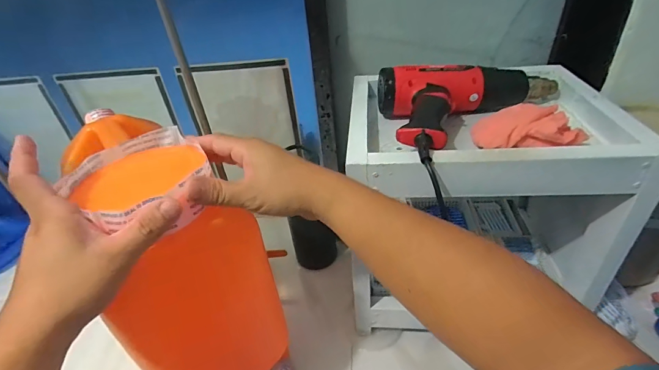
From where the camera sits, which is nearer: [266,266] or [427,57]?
[266,266]

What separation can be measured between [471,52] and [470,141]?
0.985 feet

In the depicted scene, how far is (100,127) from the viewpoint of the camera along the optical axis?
440 mm

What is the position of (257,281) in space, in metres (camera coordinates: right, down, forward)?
(-0.088, 0.118, 0.427)

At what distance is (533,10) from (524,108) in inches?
12.26

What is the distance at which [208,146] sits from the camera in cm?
35.6

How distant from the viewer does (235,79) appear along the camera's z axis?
70.7cm

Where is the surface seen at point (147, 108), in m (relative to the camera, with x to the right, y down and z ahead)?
(-0.387, -0.161, 0.744)

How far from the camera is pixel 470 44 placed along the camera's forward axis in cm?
68.1

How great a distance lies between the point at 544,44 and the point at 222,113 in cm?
65.1

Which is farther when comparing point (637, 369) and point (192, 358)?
point (192, 358)

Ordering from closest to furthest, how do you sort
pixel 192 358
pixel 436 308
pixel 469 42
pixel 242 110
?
1. pixel 436 308
2. pixel 192 358
3. pixel 469 42
4. pixel 242 110

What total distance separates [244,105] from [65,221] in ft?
1.71

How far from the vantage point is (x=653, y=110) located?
24.29 inches

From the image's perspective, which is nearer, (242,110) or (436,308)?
(436,308)

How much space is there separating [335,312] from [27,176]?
51.0 cm

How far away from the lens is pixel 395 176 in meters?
0.41

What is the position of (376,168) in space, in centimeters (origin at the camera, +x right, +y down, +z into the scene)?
(5.4, -2.0, 40.8)

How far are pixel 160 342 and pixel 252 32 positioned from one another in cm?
54.0

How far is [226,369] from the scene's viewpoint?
0.45m

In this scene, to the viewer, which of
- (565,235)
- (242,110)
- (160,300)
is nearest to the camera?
(160,300)

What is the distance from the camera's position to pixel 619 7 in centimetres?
59.6

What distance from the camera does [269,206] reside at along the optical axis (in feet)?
1.04
